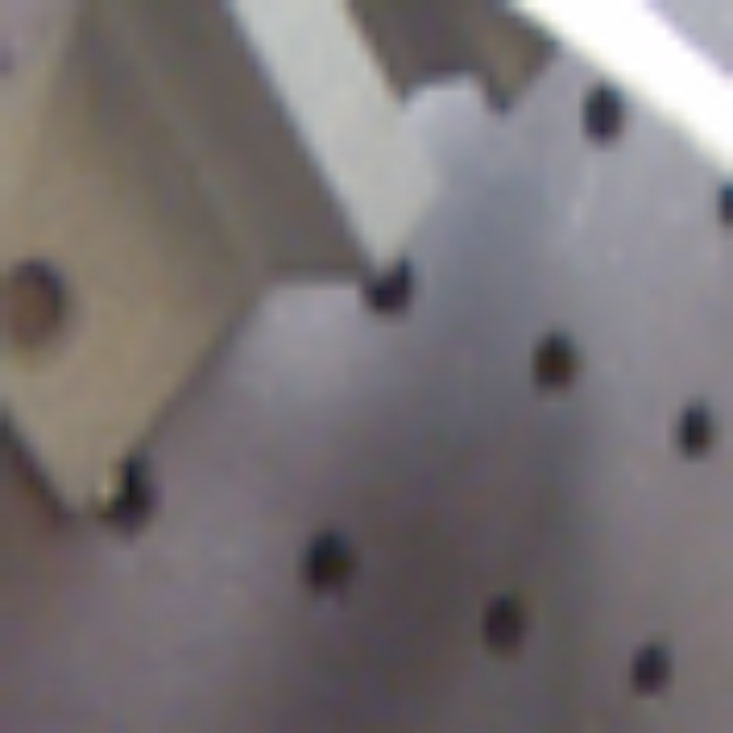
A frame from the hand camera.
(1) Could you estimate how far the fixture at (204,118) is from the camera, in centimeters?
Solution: 12.6 centimeters.
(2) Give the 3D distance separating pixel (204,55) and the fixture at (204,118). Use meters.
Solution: 0.008 meters.
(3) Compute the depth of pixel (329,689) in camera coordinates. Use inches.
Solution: 5.8 inches.
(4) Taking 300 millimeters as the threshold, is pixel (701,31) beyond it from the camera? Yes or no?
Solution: No.
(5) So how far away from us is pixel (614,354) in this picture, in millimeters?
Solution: 167 millimeters.
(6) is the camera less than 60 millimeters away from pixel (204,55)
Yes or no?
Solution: No.
